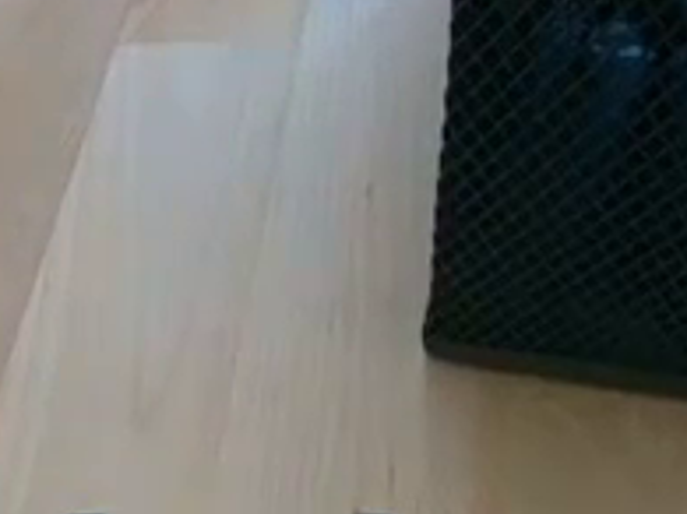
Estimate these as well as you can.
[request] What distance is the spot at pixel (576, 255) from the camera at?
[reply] Its depth is about 20.5 cm.
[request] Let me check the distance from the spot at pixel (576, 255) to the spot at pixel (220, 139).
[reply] Roughly 9.8 cm.
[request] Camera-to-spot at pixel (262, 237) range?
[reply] It's about 24.8 cm away.
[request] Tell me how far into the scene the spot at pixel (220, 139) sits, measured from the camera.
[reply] That's 27.0 cm.
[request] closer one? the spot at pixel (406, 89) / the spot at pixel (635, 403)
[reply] The spot at pixel (635, 403) is in front.
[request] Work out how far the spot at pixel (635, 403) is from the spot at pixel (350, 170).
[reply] Around 8.1 cm.
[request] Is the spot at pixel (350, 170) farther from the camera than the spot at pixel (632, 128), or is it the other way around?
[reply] The spot at pixel (350, 170), it's more distant.
